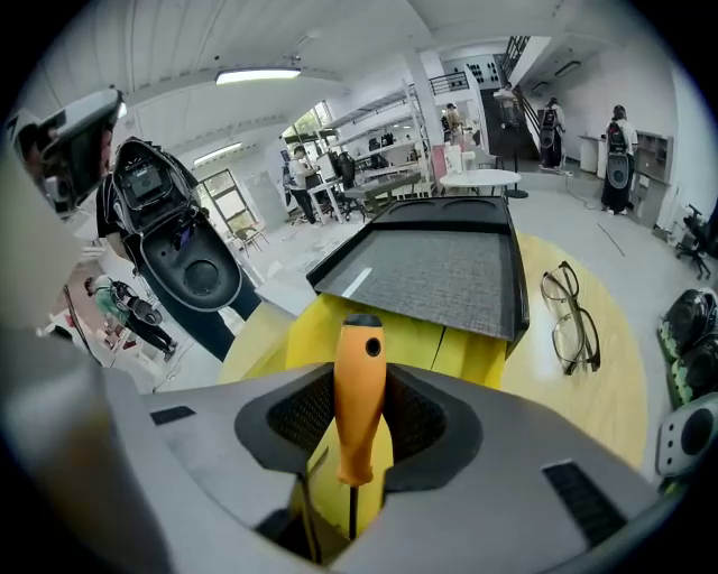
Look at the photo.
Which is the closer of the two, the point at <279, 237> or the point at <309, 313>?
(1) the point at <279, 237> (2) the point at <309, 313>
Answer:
(2) the point at <309, 313>
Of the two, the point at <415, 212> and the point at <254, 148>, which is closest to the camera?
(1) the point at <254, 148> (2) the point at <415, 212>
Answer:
(2) the point at <415, 212>
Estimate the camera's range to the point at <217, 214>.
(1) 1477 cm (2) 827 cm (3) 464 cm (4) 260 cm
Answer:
(3) 464 cm
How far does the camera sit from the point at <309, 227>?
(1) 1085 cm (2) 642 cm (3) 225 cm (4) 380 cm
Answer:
(4) 380 cm
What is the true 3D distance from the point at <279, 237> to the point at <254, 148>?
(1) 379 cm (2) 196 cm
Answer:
(1) 379 cm
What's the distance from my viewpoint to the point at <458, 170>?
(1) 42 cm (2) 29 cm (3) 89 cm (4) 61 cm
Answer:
(3) 89 cm
